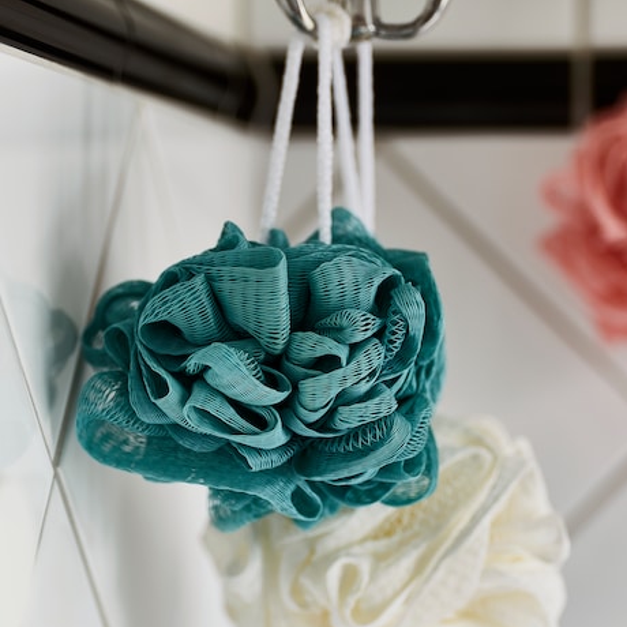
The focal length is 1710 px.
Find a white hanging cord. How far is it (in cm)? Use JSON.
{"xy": [326, 51], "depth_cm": 55.6}
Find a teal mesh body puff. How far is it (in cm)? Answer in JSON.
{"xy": [273, 375], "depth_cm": 50.8}
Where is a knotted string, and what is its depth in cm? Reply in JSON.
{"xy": [326, 141], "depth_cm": 55.5}
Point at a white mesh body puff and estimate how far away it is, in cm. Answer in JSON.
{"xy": [400, 594], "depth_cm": 56.0}
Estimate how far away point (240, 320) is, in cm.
50.5
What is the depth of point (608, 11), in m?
0.780
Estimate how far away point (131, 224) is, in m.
0.621
